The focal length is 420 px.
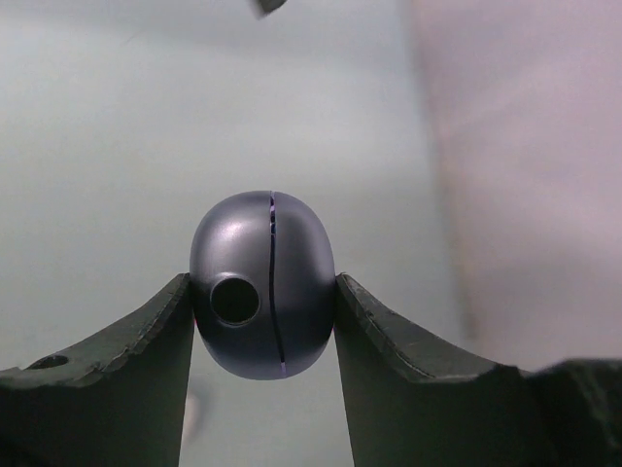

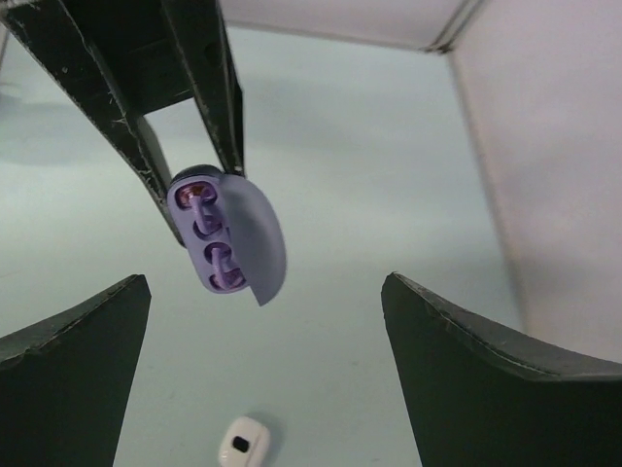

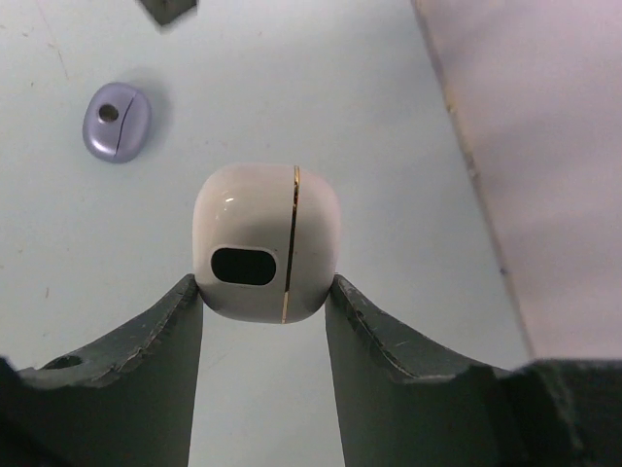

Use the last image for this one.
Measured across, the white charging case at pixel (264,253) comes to 0.042 meters.
